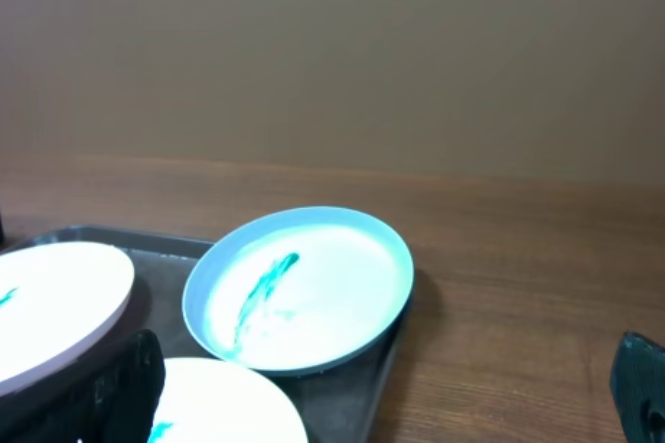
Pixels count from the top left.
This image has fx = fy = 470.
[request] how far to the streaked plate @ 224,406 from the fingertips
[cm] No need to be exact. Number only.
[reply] 24
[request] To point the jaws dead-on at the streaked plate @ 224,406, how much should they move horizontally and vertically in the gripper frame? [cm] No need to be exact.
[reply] left 10, then down 18
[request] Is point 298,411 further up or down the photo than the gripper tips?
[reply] down
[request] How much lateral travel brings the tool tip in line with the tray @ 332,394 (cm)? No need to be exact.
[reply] left 4
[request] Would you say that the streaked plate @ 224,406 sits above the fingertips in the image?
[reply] no
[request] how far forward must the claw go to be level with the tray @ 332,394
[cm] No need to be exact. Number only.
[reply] 15
